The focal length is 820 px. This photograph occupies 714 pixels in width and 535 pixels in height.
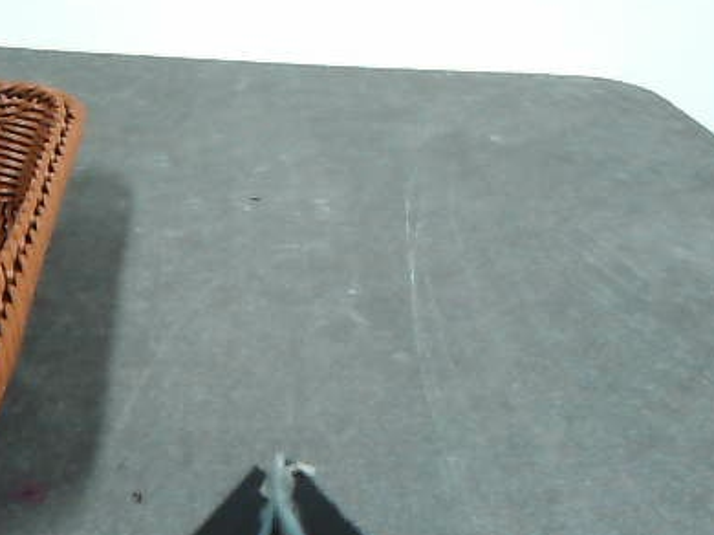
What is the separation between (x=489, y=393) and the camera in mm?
354

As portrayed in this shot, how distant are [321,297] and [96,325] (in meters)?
0.11

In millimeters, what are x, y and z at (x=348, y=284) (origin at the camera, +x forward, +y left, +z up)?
(418, 4, -9)

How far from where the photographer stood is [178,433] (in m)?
0.30

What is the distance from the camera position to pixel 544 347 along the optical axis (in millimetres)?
390

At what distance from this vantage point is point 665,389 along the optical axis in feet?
1.23

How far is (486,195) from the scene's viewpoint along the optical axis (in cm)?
53.6

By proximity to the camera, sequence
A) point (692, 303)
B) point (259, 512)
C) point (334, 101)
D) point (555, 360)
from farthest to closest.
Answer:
point (334, 101)
point (692, 303)
point (555, 360)
point (259, 512)

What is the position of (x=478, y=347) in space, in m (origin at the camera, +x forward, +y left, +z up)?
(0.383, -0.056, -0.037)

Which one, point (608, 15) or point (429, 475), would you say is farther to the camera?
point (608, 15)

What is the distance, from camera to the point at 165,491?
278mm

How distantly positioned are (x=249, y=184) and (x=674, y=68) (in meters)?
0.45

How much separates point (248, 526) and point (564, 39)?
0.71m

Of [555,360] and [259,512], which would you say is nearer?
[259,512]

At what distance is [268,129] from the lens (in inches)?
23.42

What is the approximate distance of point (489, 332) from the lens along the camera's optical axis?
39.5cm

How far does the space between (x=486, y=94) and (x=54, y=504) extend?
0.56 metres

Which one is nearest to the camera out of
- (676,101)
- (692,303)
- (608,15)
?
(692,303)

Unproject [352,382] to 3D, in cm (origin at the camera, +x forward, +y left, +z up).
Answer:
(34.8, 0.2, -4.9)

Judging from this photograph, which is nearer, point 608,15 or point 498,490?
point 498,490

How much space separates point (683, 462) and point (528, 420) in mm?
60

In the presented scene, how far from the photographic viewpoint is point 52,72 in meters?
0.65

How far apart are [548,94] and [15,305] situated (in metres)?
0.58
